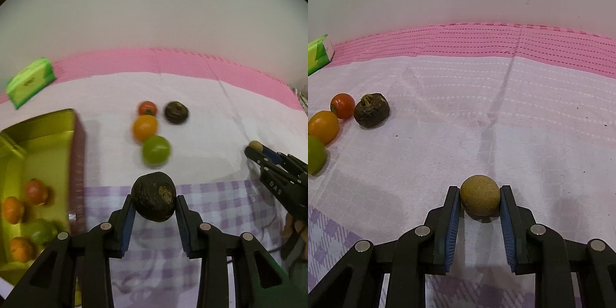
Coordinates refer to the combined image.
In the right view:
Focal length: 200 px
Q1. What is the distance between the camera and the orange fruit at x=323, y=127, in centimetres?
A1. ~15 centimetres

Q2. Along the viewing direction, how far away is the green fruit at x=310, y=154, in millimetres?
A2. ~131 millimetres

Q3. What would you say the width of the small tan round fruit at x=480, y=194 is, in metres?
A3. ~0.02 metres

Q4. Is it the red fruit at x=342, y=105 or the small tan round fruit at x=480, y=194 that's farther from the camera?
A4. The red fruit

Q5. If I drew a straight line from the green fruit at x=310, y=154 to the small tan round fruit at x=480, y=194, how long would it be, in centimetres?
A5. ~15 centimetres

